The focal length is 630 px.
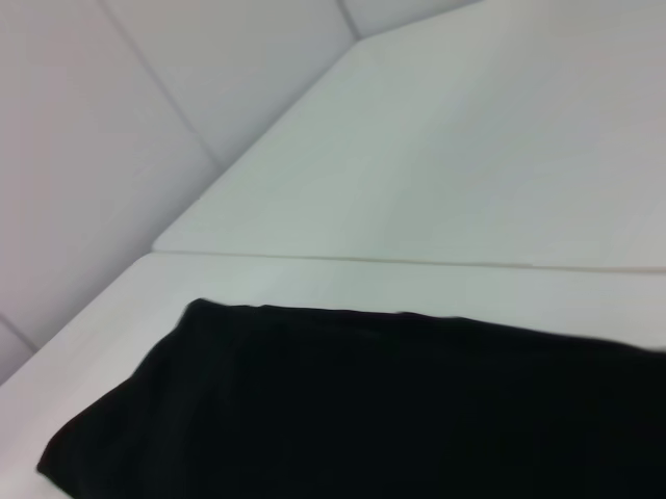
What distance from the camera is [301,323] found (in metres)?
0.545

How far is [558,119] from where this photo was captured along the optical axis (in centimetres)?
61.5

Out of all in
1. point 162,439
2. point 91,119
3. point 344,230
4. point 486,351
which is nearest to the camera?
point 486,351

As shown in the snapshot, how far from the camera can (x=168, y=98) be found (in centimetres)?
95.7

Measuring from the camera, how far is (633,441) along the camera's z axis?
1.063ft

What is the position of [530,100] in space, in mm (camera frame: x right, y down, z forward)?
(203, -161, 675)

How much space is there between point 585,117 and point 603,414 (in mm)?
338

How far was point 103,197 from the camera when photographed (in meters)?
0.902

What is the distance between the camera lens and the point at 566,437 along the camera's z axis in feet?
1.131

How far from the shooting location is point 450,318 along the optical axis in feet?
1.528

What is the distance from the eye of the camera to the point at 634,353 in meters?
0.364

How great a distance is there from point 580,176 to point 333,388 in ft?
0.882

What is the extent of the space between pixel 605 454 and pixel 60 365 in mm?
624

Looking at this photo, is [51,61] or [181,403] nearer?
[181,403]

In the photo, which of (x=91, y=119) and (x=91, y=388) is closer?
(x=91, y=388)

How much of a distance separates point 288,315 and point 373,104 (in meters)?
0.442

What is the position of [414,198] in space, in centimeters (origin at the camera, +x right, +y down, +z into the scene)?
(7.6, -5.4, 63.6)

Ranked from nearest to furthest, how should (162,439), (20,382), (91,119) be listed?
(162,439), (20,382), (91,119)

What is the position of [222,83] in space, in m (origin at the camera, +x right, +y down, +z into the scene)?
(-0.188, -0.270, 1.017)

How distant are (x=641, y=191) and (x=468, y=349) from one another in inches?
7.13

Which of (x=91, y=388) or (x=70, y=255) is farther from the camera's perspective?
(x=70, y=255)

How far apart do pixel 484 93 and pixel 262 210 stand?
308 millimetres

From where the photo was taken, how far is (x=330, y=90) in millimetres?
1058
